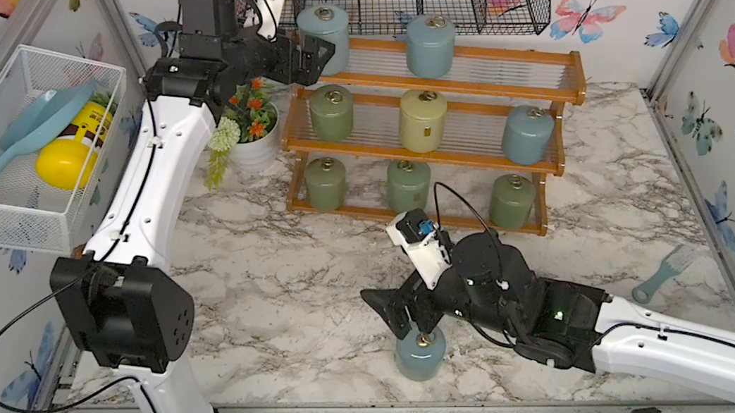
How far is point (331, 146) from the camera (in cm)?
92.7
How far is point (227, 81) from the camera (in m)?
0.59
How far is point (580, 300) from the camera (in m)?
0.55
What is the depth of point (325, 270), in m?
0.96
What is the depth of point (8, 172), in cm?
69.5
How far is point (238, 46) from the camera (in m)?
0.66
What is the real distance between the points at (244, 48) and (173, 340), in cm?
34.9
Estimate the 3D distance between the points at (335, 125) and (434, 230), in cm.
36.2
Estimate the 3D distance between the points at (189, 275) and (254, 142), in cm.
26.5
